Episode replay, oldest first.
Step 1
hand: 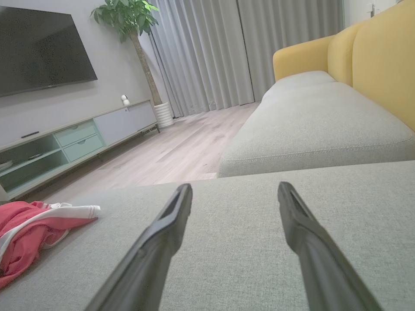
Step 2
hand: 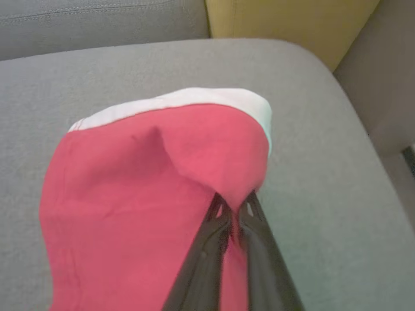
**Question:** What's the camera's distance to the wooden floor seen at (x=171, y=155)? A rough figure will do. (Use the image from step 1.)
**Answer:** approximately 81 inches

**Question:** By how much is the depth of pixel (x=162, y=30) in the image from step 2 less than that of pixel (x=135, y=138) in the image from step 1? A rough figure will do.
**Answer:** 118 inches

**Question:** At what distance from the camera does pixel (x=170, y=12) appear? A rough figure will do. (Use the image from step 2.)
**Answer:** approximately 17 inches

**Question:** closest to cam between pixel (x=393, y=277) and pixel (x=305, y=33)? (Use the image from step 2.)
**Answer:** pixel (x=393, y=277)

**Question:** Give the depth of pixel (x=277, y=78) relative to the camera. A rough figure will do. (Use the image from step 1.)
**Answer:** approximately 107 inches

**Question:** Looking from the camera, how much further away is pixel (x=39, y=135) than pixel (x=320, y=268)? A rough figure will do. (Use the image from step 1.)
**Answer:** approximately 75 inches

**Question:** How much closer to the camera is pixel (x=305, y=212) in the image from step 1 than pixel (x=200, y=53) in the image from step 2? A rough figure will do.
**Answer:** 8 inches

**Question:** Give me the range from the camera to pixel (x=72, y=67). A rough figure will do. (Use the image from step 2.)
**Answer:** approximately 11 inches

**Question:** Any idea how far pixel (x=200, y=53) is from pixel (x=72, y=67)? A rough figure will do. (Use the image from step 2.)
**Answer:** approximately 6 inches

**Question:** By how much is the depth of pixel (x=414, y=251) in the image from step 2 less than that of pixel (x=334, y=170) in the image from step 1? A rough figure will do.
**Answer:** 8 inches

